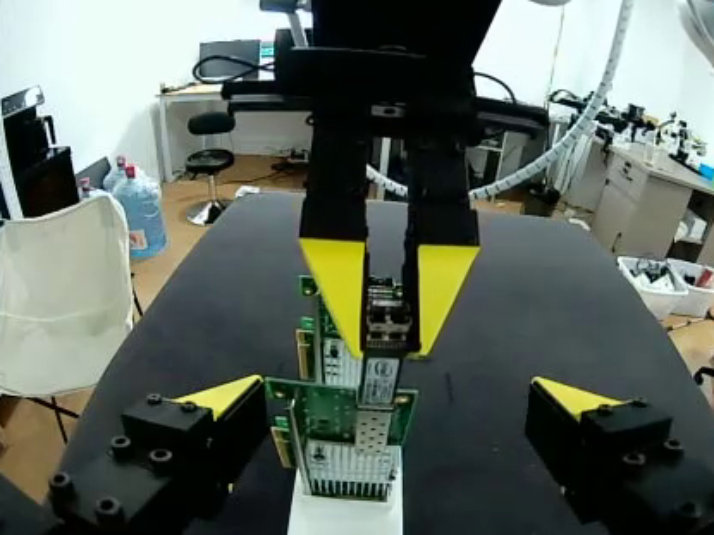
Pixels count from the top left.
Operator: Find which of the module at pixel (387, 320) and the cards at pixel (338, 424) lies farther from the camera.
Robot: The cards.
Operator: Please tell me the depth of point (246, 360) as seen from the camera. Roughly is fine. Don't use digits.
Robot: Thirteen inches.
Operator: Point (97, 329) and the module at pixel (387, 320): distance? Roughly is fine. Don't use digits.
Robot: Forty-five inches.
